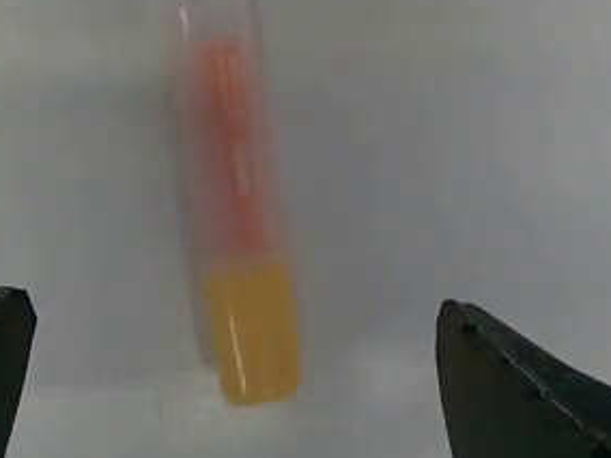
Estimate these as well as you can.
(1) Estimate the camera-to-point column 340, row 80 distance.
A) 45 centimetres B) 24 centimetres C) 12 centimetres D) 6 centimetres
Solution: B
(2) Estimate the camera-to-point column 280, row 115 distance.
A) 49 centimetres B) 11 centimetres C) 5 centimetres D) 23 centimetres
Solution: D
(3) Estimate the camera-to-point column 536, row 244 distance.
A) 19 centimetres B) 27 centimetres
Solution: B
